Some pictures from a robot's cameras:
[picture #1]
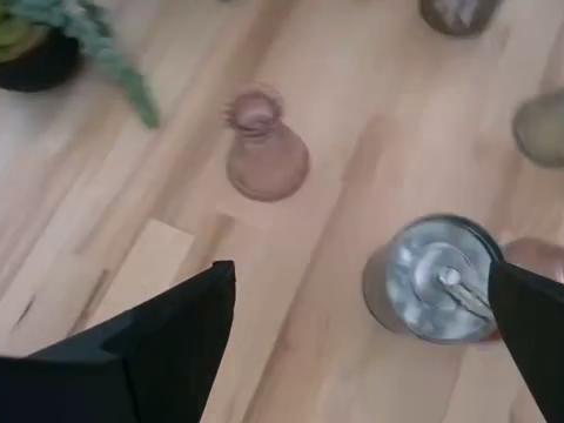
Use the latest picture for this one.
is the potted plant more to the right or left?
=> Left.
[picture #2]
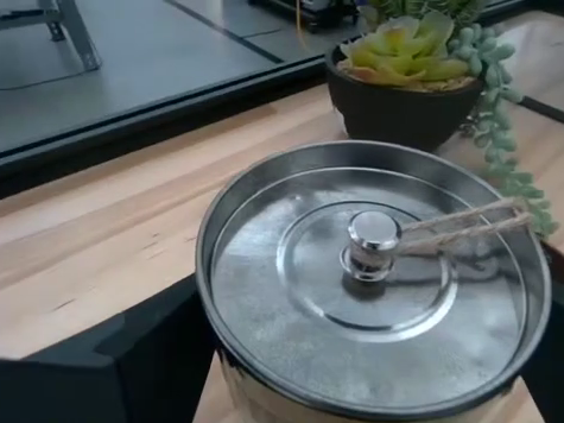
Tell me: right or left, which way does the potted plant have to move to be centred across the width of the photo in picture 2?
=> Left.
